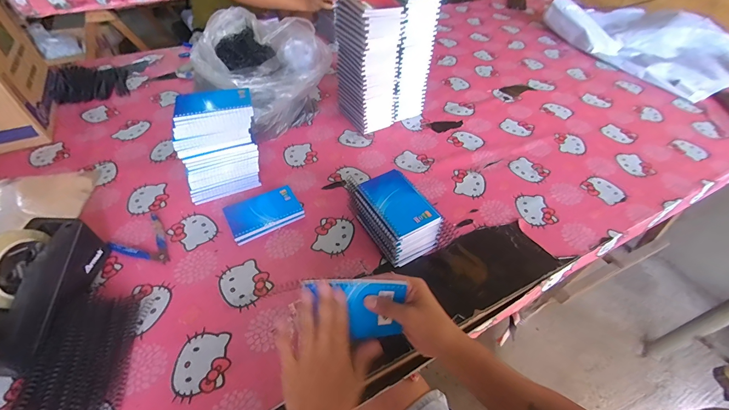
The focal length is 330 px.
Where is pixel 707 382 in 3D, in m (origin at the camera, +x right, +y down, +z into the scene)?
(1.416, 0.731, 1.346)

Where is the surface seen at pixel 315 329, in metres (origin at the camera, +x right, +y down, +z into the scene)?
(-0.057, 0.148, 0.386)

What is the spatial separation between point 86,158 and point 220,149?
37.3cm

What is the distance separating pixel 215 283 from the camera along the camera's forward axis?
0.535 m

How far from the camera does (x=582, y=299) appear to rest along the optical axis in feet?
5.020

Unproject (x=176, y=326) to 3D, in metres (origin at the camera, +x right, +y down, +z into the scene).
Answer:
(-0.280, 0.181, 0.486)

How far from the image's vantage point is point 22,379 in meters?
0.430

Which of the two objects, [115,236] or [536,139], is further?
[536,139]

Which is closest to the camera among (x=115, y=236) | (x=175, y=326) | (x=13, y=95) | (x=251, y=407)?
(x=251, y=407)

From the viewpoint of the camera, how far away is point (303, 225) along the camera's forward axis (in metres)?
0.618

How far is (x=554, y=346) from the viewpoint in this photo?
1.434 meters

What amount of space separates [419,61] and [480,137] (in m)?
0.247

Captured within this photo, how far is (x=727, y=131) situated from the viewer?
0.938 meters

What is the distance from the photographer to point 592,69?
1.172 meters

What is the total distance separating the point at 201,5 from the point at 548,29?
141.1 cm

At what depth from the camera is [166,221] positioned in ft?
2.031

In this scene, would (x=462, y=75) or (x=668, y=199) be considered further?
(x=462, y=75)

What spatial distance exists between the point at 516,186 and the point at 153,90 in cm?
101.1

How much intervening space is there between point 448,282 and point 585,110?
787 mm

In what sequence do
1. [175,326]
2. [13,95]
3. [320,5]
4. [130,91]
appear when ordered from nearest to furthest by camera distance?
[175,326], [13,95], [130,91], [320,5]

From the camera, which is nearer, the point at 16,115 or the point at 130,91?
the point at 16,115

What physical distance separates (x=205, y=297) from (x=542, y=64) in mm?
1261

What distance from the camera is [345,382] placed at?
0.384 meters
